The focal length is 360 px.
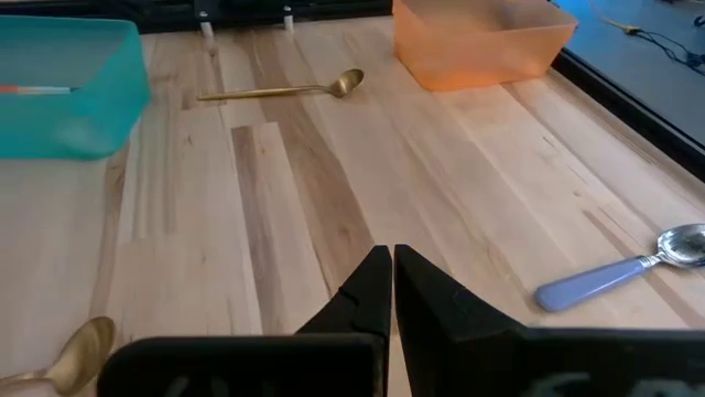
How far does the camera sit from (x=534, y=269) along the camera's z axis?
25.9 centimetres

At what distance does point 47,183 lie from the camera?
0.284m

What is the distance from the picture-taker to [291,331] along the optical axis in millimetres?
218

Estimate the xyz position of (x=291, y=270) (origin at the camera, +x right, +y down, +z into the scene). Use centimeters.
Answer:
(-4.7, 4.9, 24.6)

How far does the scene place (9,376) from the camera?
0.632ft

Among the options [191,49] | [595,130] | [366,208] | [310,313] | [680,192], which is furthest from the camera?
[191,49]

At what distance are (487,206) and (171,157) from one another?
0.902 feet

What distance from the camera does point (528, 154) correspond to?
343 millimetres

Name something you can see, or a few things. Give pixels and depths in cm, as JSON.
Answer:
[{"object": "purple-blue-handled spoon", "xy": [617, 272], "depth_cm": 25.6}]

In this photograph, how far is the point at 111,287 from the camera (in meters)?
0.229

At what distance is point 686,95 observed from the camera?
211.0cm

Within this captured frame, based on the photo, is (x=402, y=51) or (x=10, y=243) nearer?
(x=10, y=243)

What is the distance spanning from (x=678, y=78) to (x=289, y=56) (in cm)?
282.1

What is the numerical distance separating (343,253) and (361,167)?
9.1 cm

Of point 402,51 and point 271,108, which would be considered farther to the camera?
point 402,51

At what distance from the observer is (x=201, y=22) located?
0.455m

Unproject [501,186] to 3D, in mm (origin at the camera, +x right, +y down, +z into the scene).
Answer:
(125, -11, 312)

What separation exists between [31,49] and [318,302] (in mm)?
370
